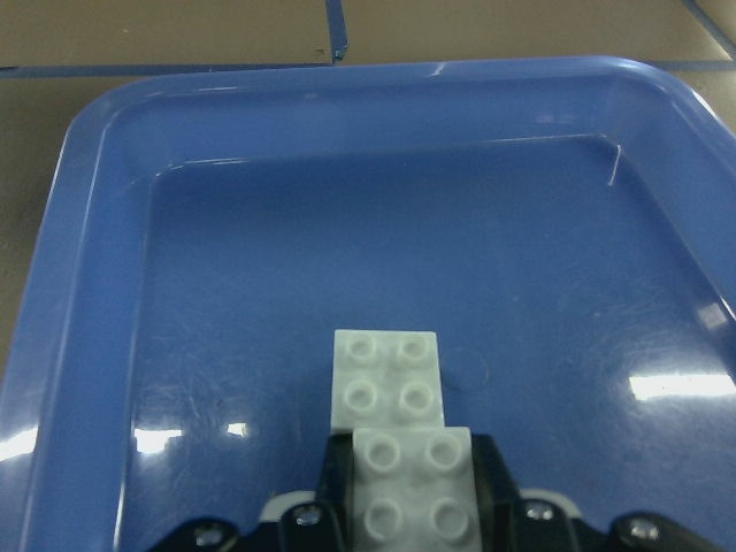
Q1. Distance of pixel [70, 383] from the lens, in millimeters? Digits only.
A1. 158

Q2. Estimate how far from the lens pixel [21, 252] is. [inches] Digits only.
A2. 8.2

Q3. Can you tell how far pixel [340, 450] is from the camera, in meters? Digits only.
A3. 0.146

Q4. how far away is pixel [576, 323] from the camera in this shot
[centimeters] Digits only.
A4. 19.9

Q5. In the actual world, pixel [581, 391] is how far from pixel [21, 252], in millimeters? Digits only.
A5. 215

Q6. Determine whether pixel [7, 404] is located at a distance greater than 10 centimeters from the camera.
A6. Yes.

